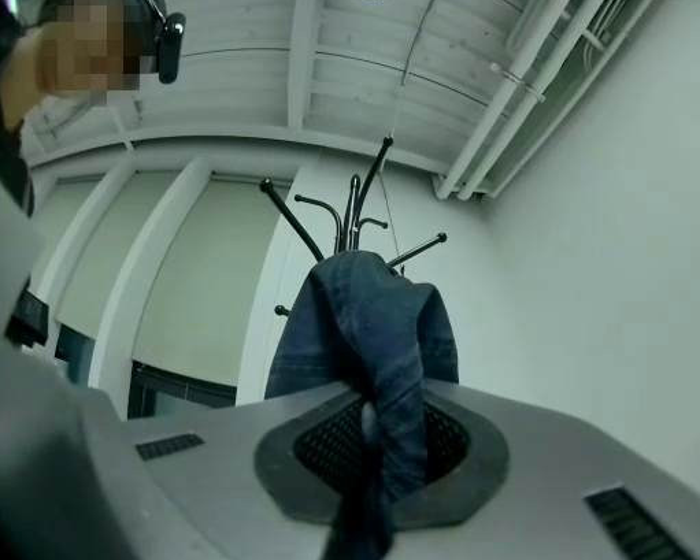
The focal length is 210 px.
depth from camera for the spot at (567, 204)
Answer:
725 mm
The stand @ (343, 226) — depth?
Answer:
456 mm
Which is nearer to the camera, would you say: the spot at (255, 352) or the spot at (297, 277)?
Answer:
the spot at (255, 352)
At what distance from the camera does the spot at (228, 152) appear?
Answer:
1332 mm
